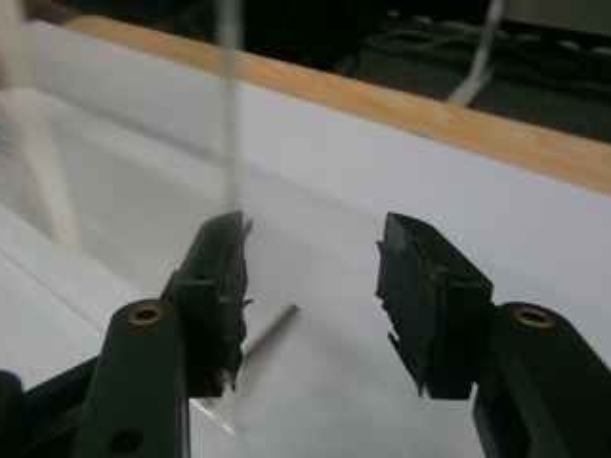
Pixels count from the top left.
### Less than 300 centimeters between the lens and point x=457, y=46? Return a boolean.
True

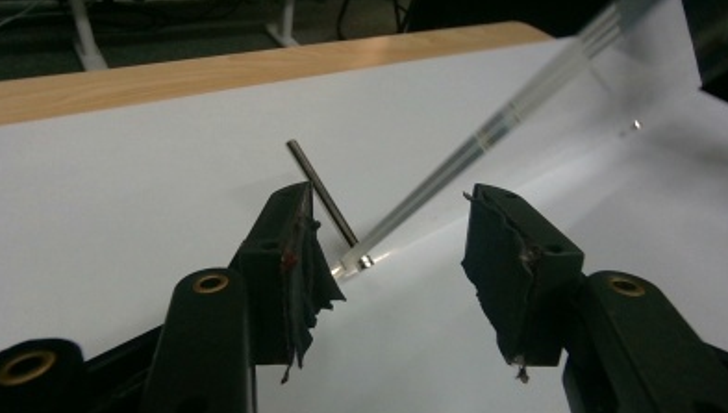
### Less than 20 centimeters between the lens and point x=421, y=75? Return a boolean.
False

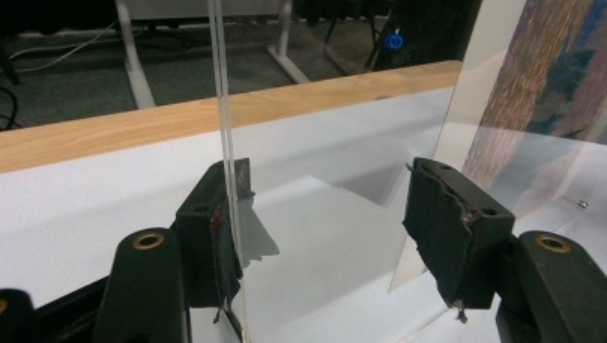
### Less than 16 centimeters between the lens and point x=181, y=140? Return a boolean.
False

